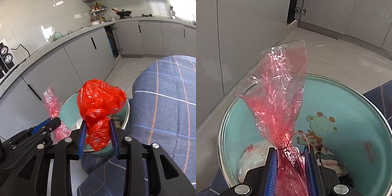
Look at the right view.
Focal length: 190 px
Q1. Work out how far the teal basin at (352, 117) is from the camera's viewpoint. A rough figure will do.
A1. 30cm.

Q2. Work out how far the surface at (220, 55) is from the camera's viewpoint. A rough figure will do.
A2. 76cm.

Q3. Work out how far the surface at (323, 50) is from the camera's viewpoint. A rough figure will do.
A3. 160cm.

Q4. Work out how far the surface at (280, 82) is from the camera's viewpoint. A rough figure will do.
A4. 12cm.

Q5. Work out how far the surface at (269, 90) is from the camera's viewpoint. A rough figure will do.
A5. 12cm.

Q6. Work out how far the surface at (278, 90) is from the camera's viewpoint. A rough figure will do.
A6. 12cm.

